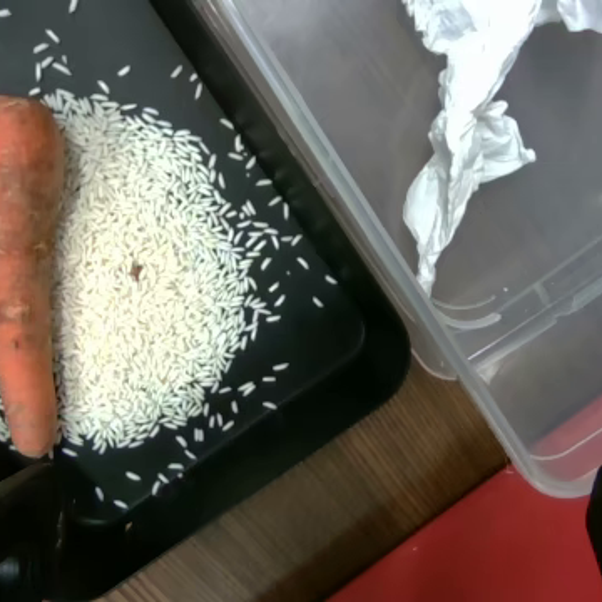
**Question:** To get the carrot more centred, should the arm rotate the camera a bit right?
**Answer:** No.

**Question:** In a horizontally flipped copy of this photo, is the white tissue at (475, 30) to the left or right of the carrot?
**Answer:** Left.

**Question:** If the gripper moved a little to the right in this view, would it get closer to the white tissue?
**Answer:** Yes.

